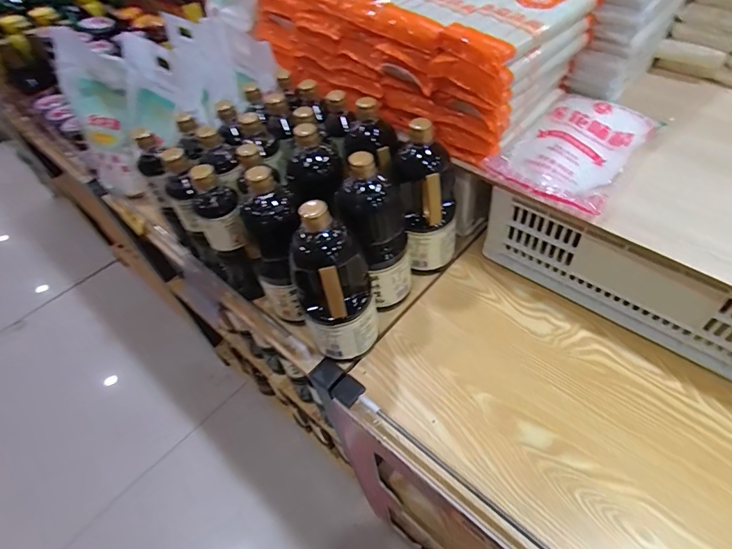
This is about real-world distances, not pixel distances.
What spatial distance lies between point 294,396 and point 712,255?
0.888 metres

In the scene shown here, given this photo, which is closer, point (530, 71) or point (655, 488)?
point (655, 488)

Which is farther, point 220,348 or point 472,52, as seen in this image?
point 220,348

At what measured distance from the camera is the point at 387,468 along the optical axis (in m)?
0.932

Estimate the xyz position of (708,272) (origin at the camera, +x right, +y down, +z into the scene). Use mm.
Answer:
(451, -3, 530)

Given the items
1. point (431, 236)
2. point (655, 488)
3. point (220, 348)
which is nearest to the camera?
point (655, 488)

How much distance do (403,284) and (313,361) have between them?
19.7 cm

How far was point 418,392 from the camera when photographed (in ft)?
2.146

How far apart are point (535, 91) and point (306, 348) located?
21.93 inches

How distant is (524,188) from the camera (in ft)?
2.090

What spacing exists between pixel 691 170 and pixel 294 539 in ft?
4.674

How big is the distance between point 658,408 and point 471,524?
1.053 feet

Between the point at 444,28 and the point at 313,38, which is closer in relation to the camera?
the point at 444,28

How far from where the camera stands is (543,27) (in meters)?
0.596

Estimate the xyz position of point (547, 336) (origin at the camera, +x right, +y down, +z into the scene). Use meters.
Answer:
(0.301, 0.102, 0.689)

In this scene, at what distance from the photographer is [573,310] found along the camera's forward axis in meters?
0.717

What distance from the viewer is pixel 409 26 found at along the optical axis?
0.644 metres

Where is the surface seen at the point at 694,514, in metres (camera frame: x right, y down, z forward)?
(0.415, 0.303, 0.517)

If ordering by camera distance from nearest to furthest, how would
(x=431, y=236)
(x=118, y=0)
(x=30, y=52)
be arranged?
(x=431, y=236), (x=30, y=52), (x=118, y=0)

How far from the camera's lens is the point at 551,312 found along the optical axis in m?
0.718

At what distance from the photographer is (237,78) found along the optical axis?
87.5cm

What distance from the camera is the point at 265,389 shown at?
1451mm

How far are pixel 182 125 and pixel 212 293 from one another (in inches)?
12.14
